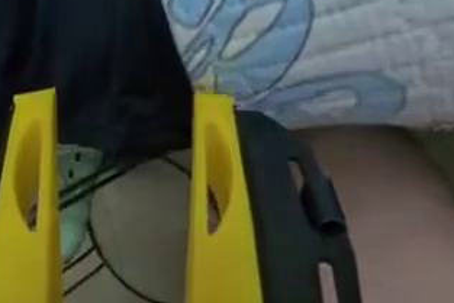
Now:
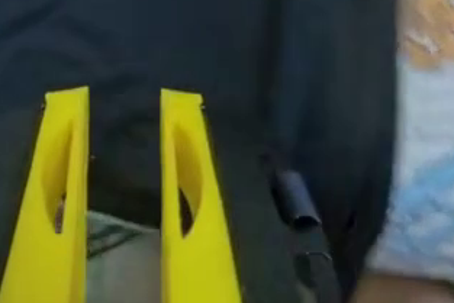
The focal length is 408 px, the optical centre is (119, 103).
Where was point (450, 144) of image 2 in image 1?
out of view
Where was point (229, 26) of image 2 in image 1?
out of view
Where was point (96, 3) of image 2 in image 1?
out of view
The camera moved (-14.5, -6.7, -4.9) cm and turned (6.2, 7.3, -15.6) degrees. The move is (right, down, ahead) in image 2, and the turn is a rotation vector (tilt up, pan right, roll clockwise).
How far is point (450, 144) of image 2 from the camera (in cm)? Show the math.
In image 1: out of view, so can't triangulate
Estimated depth ≈ 17.9 cm
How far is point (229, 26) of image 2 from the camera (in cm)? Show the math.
In image 1: out of view, so can't triangulate
Estimated depth ≈ 24.7 cm
